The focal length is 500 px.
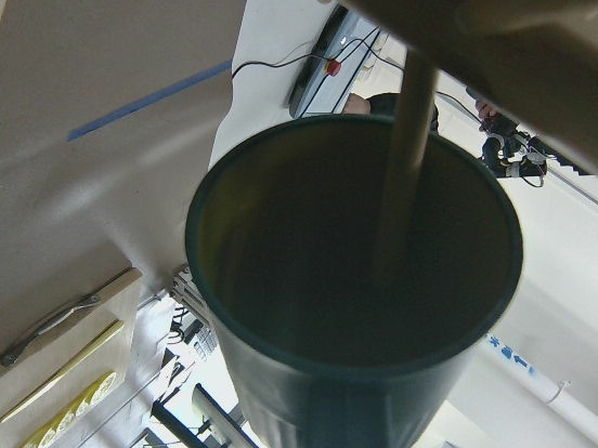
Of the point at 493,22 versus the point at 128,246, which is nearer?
the point at 493,22

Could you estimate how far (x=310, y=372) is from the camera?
0.092 metres

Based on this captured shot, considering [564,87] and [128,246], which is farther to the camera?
[128,246]

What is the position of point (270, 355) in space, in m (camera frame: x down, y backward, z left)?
(0.024, -0.094, 0.005)

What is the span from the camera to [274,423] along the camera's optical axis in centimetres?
12.1

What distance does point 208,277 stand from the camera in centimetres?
12.2

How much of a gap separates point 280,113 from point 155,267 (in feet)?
1.403

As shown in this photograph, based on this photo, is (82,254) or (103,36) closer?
(103,36)

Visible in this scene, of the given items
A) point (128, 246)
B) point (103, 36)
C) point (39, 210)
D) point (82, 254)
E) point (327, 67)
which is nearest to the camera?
point (103, 36)

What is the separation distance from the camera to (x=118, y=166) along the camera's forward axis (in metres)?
0.466

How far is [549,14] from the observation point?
9.3cm

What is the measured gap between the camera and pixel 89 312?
22.95 inches

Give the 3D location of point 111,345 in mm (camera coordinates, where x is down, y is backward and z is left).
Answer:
(170, -703, 262)

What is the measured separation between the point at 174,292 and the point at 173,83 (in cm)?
41.3

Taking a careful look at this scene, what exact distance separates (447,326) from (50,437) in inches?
29.81

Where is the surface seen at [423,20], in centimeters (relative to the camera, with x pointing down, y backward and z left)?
(-4.6, -11.3, -2.8)

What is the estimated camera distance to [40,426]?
68.7 cm

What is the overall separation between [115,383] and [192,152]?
47.9 cm

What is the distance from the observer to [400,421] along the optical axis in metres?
0.107

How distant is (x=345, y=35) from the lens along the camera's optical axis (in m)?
0.909

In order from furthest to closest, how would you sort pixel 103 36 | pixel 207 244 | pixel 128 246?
pixel 128 246 → pixel 103 36 → pixel 207 244

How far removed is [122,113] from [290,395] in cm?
37.3

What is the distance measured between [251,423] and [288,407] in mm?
33
